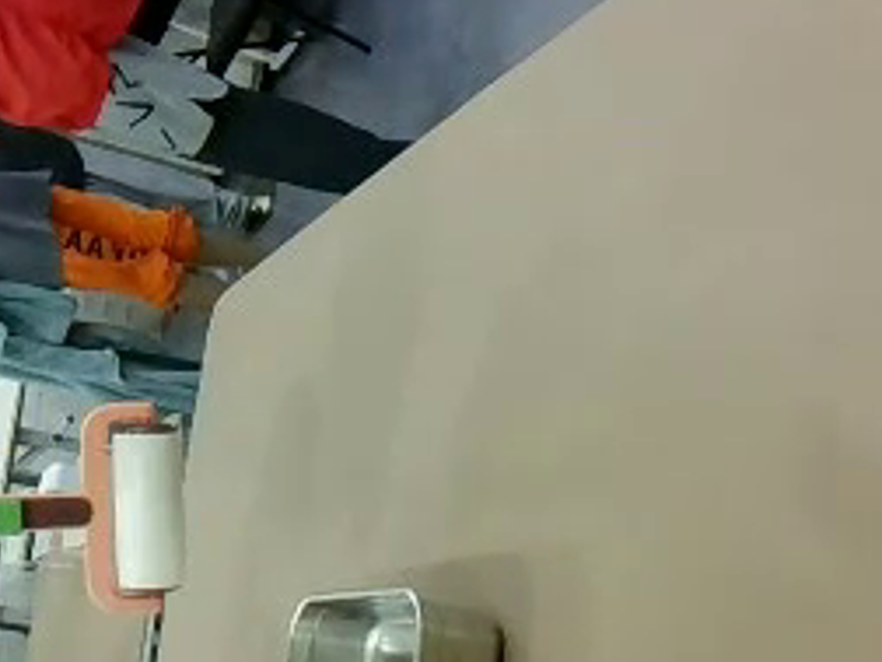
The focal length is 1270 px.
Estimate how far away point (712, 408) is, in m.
0.549
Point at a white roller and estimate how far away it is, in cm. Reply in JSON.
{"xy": [145, 453], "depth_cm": 78.8}
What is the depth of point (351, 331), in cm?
96.0
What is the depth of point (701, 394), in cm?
55.8
